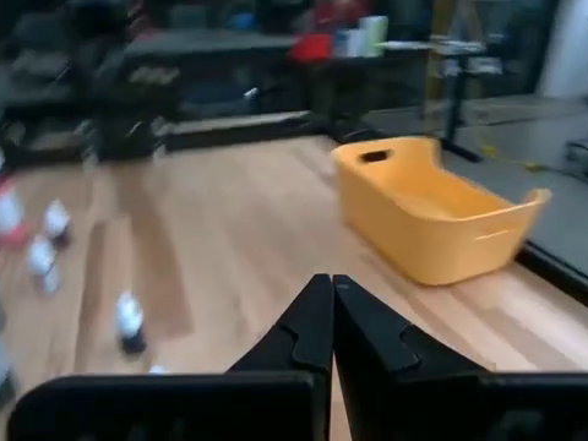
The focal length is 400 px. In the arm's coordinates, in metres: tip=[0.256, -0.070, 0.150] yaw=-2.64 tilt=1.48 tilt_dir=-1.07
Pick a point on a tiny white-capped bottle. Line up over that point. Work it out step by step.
Tiny white-capped bottle: at (58, 218)
Going straight down, the gripper lands: below the picture
Gap right in the picture ≈ -0.264 m
Gap up in the picture ≈ 0.279 m
Picture right, in the arm's axes = (cos(yaw), sin(yaw)) = (cos(-2.64), sin(-2.64)) = (-0.877, -0.481)
Picture up, in the arm's axes = (-sin(yaw), cos(yaw)) = (0.481, -0.877)
Move = gap right * picture right + gap up * picture up = -0.264 * (-0.877, -0.481) + 0.279 * (0.481, -0.877) = (0.366, -0.118) m
Target = tip + move = (0.256, -0.070) + (0.366, -0.118) = (0.622, -0.188) m
Length of the move = sqrt(0.366^2 + (-0.118)^2) = 0.385 m
Lined up before the move (within 0.02 m)? 0.385 >= 0.02, so no
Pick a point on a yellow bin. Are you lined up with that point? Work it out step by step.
Yellow bin: at (446, 230)
Going straight down, the gripper lands: below the picture
Gap right in the picture ≈ 0.106 m
Gap up in the picture ≈ 0.192 m
Picture right, in the arm's axes = (cos(yaw), sin(yaw)) = (cos(-2.64), sin(-2.64)) = (-0.877, -0.481)
Picture up, in the arm's axes = (-sin(yaw), cos(yaw)) = (0.481, -0.877)
Move = gap right * picture right + gap up * picture up = 0.106 * (-0.877, -0.481) + 0.192 * (0.481, -0.877) = (-0.001, -0.219) m
Target = tip + move = (0.256, -0.070) + (-0.001, -0.219) = (0.255, -0.289) m
Length of the move = sqrt((-0.001)^2 + (-0.219)^2) = 0.219 m
Lined up (within 0.02 m)? 0.219 >= 0.02, so no
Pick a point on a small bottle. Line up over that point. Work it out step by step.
Small bottle: at (128, 308)
Going straight down, the gripper lands: below the picture
Gap right in the picture ≈ -0.135 m
Gap up in the picture ≈ 0.134 m
Picture right, in the arm's axes = (cos(yaw), sin(yaw)) = (cos(-2.64), sin(-2.64)) = (-0.877, -0.481)
Picture up, in the arm's axes = (-sin(yaw), cos(yaw)) = (0.481, -0.877)
Move = gap right * picture right + gap up * picture up = -0.135 * (-0.877, -0.481) + 0.134 * (0.481, -0.877) = (0.183, -0.053) m
Target = tip + move = (0.256, -0.070) + (0.183, -0.053) = (0.439, -0.123) m
Length of the move = sqrt(0.183^2 + (-0.053)^2) = 0.191 m
Lined up before the move (within 0.02 m)? 0.191 >= 0.02, so no
